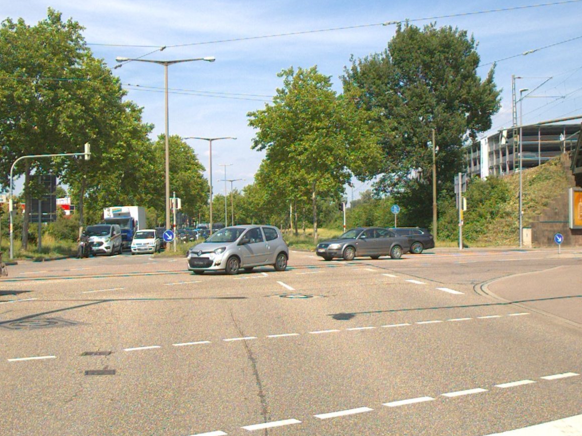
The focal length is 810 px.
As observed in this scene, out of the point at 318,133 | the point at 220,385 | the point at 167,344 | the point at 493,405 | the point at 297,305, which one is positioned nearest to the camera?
the point at 493,405

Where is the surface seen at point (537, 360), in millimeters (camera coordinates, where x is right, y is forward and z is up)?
(2735, 8992, -1507)

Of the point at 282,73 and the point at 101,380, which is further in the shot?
the point at 282,73

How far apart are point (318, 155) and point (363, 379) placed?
48.8 meters

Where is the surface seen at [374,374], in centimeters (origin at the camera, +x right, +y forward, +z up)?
(84, 817, -151)

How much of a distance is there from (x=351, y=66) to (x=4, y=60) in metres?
32.8

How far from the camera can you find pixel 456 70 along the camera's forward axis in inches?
2617

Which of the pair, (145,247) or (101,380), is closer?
(101,380)

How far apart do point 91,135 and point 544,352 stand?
41240 millimetres

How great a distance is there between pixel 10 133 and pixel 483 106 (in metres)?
37.8

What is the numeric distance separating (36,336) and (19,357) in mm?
1616

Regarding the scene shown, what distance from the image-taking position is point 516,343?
33.9ft

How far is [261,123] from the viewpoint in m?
58.9

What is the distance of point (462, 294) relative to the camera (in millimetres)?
17256

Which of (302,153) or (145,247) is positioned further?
(302,153)

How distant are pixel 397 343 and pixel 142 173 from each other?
222ft

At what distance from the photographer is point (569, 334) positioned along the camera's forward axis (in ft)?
36.6

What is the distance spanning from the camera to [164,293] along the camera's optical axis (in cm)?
1748

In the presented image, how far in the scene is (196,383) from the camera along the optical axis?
763 centimetres

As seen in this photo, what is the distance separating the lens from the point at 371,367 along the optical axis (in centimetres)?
859

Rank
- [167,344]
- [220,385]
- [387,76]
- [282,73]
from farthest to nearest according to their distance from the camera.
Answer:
1. [387,76]
2. [282,73]
3. [167,344]
4. [220,385]

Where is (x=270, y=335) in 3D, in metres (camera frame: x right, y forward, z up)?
(-0.28, 10.85, -1.51)

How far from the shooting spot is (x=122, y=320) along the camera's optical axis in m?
12.5
